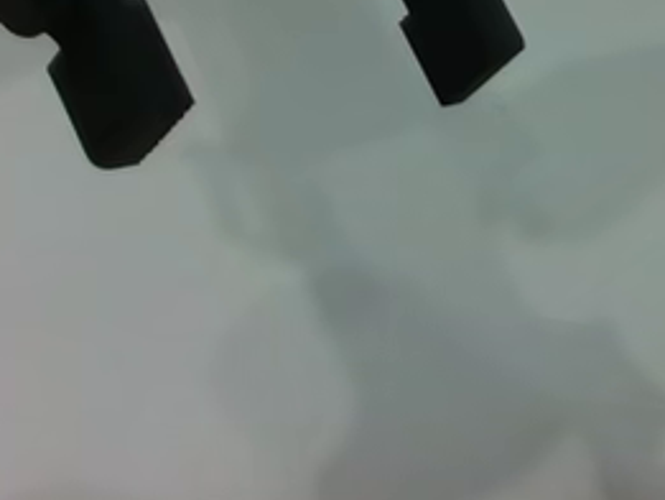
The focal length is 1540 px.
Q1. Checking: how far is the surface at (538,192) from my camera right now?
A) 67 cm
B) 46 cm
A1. B) 46 cm

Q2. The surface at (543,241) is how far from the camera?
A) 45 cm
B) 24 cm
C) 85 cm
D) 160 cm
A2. A) 45 cm

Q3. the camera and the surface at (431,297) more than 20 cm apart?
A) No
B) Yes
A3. B) Yes

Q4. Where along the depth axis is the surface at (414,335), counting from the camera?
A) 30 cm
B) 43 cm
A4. B) 43 cm

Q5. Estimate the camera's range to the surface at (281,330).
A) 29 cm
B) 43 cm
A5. B) 43 cm

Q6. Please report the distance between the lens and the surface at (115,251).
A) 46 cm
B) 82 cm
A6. A) 46 cm

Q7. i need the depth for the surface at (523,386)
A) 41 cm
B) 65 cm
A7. A) 41 cm

